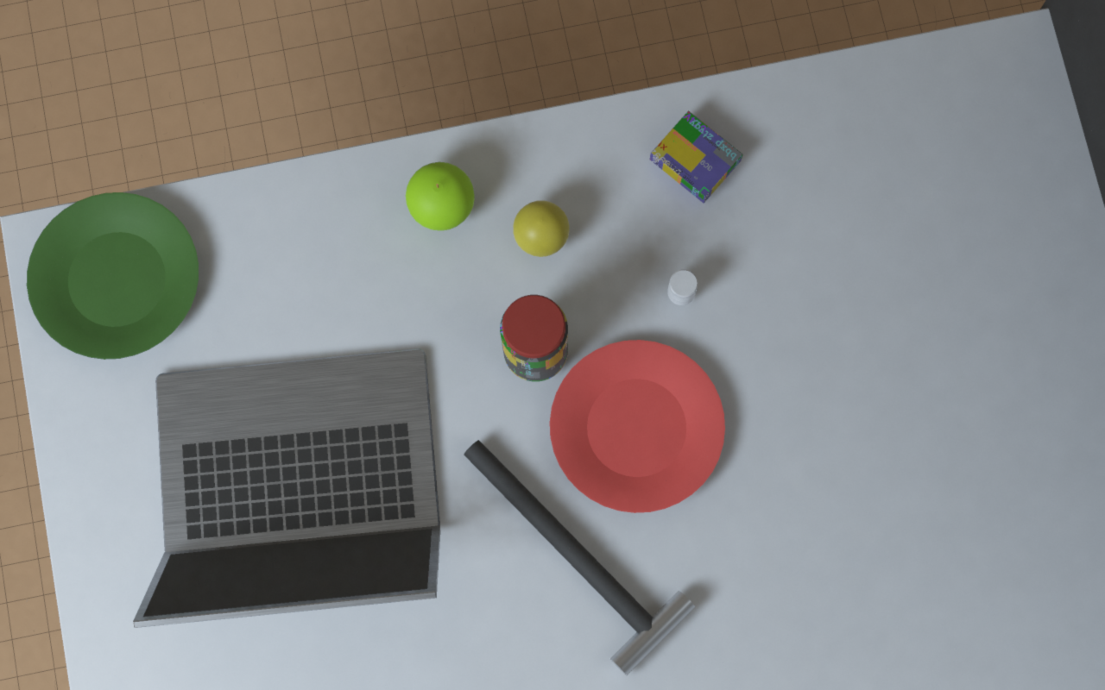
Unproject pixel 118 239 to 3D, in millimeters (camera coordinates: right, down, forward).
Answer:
(-519, -127, 2184)

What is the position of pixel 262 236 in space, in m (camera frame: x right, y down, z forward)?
(-0.347, -0.130, 2.188)

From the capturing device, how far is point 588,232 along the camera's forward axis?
7.171 feet

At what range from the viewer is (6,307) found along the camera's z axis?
288.7 centimetres

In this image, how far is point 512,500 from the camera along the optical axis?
2.098 m

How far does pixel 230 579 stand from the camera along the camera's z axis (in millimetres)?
1998

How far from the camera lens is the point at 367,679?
2.077 meters

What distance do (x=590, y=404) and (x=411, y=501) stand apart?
0.237m

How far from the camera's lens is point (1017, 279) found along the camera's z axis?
7.116 feet

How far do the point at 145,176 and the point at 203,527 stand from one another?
991 mm

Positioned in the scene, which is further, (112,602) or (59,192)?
(59,192)

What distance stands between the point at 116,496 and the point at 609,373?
593mm

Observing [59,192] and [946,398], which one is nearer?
[946,398]

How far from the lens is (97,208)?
7.147 ft

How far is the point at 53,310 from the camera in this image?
2.156m

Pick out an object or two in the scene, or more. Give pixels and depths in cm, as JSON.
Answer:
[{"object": "hammer", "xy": [586, 565], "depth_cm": 207.7}, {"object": "plate", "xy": [637, 426], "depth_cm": 213.2}]

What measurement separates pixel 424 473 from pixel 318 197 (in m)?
0.363

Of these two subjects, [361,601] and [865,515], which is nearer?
[361,601]
